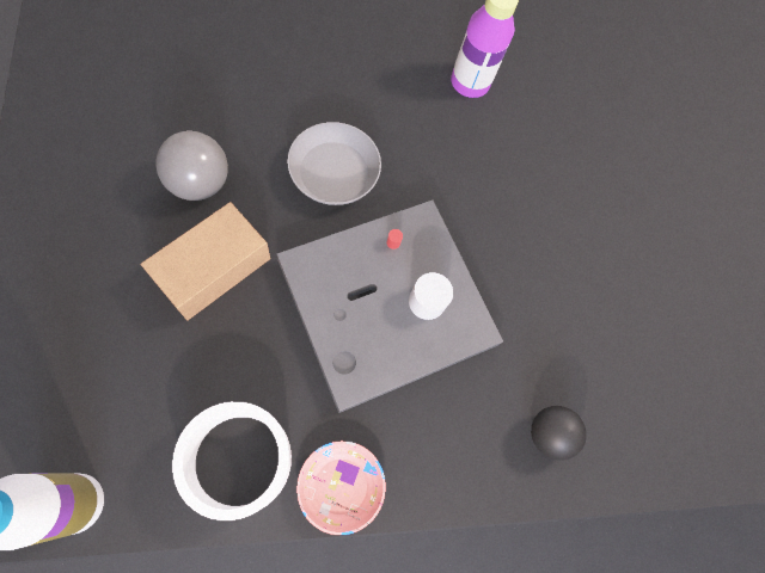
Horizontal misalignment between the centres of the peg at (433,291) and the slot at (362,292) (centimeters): 6.4 cm
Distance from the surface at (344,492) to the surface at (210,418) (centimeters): 13.6 cm
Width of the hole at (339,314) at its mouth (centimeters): 1.2 cm
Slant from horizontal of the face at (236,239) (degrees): 0 deg
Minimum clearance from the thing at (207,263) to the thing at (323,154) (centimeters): 6.5 cm
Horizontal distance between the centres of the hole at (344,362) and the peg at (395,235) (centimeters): 13.1 cm
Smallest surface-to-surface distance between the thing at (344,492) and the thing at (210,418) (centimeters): 0.9 cm
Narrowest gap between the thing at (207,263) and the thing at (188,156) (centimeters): 2.4 cm
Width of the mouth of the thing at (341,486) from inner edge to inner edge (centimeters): 7.2 cm
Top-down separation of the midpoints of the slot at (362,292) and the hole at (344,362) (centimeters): 7.1 cm
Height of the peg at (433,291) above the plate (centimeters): 3.3 cm
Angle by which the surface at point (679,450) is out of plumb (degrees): 90 deg
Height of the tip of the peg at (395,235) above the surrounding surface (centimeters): 1.7 cm
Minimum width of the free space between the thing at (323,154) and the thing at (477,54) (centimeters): 13.6 cm
